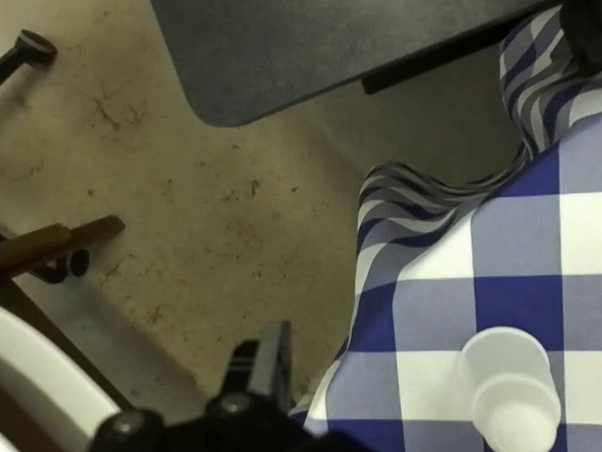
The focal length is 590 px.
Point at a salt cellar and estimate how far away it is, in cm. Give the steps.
Position in the image: (515, 413)
Edges: (462, 408), (553, 383)
Size in the image = sqrt((553 - 462)^2 + (408 - 383)^2) = 94 px
True size ≈ 4.4 cm
Depth = focal length * true size / size in the image = 590 * 4.4 / 94 = 27.6 cm
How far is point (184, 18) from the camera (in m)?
0.344
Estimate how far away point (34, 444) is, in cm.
81.8
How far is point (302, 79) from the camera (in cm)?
34.4
